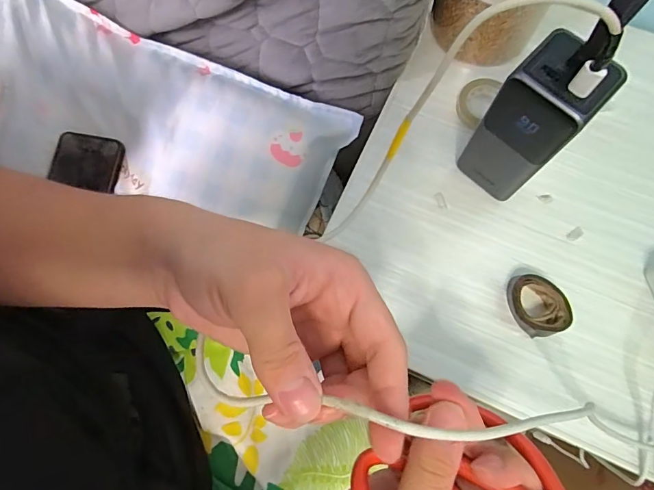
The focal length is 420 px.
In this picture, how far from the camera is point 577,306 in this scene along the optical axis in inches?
13.29

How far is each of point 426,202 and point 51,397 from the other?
31.1cm

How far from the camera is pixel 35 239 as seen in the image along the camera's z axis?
0.743 feet

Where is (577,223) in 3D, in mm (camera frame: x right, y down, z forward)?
(216, -19, 359)

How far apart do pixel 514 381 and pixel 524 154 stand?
6.79 inches

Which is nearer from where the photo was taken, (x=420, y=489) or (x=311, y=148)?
(x=420, y=489)

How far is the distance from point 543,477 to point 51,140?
52.8cm

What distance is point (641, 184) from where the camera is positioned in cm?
37.0

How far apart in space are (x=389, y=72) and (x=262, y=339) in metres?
0.309

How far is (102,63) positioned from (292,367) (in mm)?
437

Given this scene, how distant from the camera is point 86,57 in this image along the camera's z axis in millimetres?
451

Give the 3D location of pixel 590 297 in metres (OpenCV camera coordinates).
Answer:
(0.215, 0.043, 0.340)

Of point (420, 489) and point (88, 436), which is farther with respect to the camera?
point (88, 436)

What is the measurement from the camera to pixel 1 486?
0.694 feet

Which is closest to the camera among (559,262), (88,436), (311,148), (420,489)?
(420,489)

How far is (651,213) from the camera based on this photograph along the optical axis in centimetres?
36.3

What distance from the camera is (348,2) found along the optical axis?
342mm

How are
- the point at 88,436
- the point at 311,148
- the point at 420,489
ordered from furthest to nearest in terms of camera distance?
1. the point at 311,148
2. the point at 88,436
3. the point at 420,489

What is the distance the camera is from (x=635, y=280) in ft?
1.132

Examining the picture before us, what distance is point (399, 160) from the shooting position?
378 millimetres

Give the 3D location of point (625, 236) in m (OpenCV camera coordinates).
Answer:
(0.256, -0.007, 0.357)

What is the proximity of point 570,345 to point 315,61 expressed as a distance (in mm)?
333

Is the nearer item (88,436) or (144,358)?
(88,436)
